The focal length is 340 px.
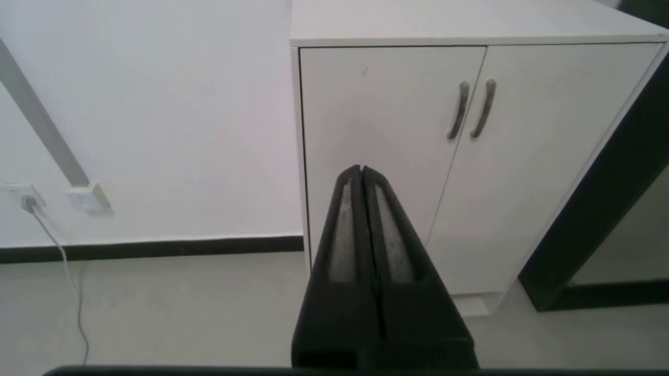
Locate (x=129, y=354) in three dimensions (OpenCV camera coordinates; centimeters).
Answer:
(-52.8, 42.0, 88.6)

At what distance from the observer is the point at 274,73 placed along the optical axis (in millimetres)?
724

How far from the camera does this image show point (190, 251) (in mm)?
1077

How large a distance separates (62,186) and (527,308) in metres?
1.327

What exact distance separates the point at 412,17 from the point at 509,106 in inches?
7.54

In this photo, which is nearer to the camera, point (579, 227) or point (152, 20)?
point (152, 20)

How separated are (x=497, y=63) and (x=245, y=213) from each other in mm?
756

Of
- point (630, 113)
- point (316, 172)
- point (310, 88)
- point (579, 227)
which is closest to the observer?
point (310, 88)

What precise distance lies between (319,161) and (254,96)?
0.314 m

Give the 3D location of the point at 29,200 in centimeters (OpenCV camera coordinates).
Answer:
(-80.1, 2.0, 90.5)

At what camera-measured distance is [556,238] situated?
88.2cm

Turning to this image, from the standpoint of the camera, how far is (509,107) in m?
0.507

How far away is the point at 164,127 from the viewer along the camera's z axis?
791mm

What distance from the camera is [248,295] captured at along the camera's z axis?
1.005m

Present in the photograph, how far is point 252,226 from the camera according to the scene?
103.6 cm

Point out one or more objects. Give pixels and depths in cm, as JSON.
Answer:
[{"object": "handles", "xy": [461, 110], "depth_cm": 49.4}]

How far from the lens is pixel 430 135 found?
52.8 cm

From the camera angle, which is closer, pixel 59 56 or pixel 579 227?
pixel 59 56
